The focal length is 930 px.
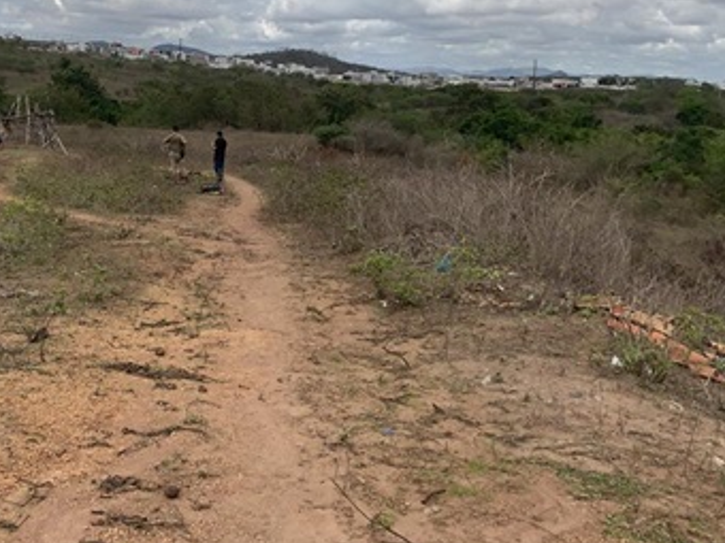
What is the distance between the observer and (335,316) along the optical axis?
28.2 ft

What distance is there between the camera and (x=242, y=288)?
31.7 feet

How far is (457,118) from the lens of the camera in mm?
35517

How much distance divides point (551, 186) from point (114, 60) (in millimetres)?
70283

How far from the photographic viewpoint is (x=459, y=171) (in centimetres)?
1416

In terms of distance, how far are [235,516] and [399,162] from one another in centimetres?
1994

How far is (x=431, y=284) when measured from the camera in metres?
9.04

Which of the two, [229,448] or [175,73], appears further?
[175,73]

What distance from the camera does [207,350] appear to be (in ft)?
23.1

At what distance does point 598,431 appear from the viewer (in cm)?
568

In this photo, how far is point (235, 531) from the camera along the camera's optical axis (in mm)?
4152

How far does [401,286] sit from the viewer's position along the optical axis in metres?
8.71

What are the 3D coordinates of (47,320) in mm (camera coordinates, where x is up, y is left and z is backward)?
(-394, 2509, -7199)

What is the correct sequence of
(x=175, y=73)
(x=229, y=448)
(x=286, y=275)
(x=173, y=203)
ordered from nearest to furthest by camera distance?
(x=229, y=448) < (x=286, y=275) < (x=173, y=203) < (x=175, y=73)

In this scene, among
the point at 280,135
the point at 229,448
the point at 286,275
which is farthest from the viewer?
the point at 280,135

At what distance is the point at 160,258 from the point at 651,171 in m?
16.0

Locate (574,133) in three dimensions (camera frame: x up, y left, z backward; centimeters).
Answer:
(425, -642, -2896)

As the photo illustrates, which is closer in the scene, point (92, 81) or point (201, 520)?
point (201, 520)

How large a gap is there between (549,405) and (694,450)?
91cm

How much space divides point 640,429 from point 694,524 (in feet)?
4.22

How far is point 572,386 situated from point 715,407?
920 mm

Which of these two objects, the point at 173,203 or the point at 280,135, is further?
the point at 280,135

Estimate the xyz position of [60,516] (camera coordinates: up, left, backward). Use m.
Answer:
(-1.10, 1.35, -4.06)
